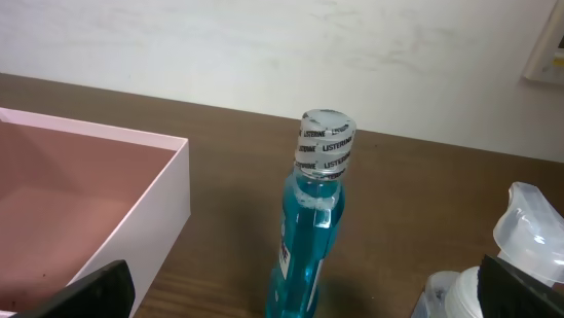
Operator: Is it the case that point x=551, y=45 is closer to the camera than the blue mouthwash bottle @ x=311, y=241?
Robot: No.
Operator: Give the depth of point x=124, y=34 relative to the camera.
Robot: 23.3 inches.
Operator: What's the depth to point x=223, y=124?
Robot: About 22.5 inches from the camera.
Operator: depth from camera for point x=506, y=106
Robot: Roughly 22.4 inches from the viewpoint.
